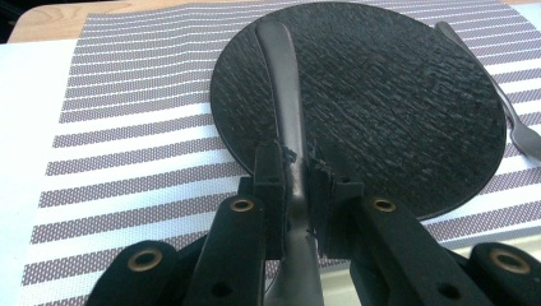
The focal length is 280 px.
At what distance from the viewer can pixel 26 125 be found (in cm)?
20.5

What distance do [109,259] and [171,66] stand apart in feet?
0.524

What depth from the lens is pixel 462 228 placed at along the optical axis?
0.565 ft

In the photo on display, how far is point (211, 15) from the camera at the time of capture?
0.284 m

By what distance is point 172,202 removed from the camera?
0.177 metres

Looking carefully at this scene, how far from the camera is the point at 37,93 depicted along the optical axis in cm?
22.1

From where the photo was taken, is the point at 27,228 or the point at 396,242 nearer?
the point at 396,242

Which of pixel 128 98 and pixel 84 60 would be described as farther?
pixel 84 60

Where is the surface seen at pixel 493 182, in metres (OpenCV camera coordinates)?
(0.154, 0.021, 0.189)

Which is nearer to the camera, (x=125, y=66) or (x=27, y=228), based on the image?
(x=27, y=228)

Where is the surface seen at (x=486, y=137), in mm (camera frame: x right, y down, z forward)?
(145, -11, 183)

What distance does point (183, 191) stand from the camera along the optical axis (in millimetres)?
181

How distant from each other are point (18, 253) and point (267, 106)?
177mm

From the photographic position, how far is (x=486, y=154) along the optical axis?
0.175 meters

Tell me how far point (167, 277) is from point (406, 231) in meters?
0.052

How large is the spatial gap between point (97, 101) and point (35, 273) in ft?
0.417

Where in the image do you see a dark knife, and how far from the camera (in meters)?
[285, 109], 0.108 meters

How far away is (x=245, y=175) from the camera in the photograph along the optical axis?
18.8cm
